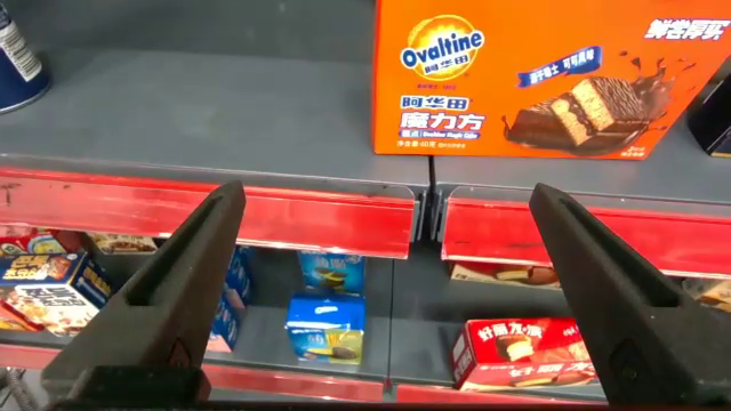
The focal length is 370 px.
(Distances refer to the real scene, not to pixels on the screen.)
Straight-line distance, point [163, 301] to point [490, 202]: 18.5 centimetres.
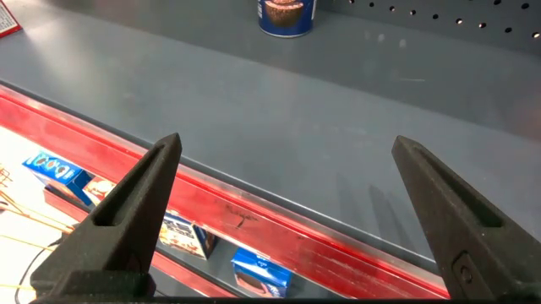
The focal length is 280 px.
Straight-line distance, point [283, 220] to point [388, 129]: 10.9 centimetres.
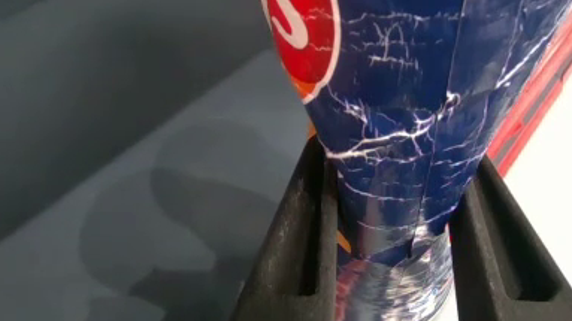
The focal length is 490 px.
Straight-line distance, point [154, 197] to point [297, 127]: 10.0 centimetres.
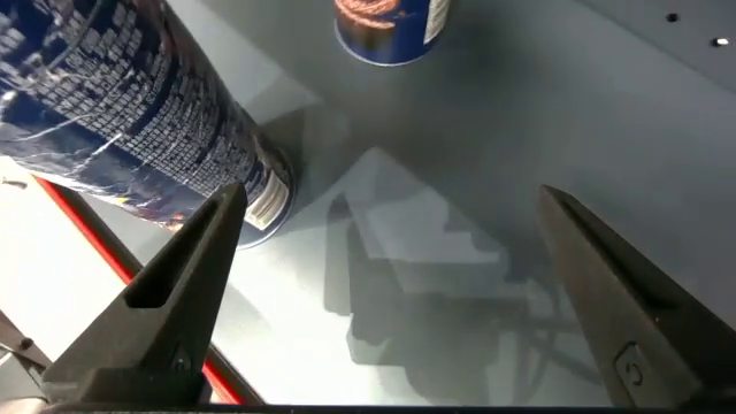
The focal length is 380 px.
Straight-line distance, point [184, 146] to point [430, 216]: 13.5 centimetres.
